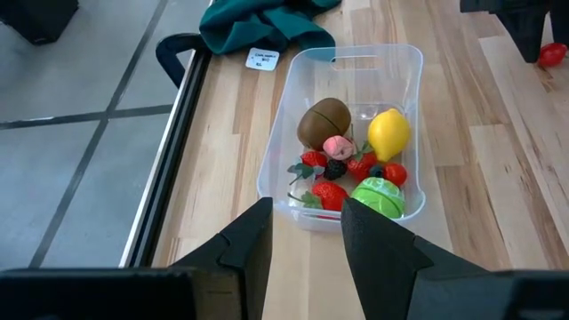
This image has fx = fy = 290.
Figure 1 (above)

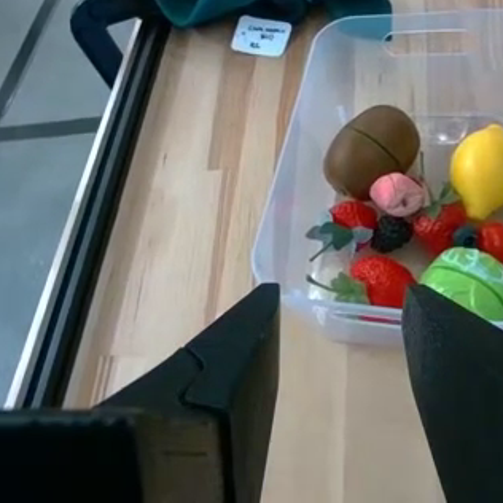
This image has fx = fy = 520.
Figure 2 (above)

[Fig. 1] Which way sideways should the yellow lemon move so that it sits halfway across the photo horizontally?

left

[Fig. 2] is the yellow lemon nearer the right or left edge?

right

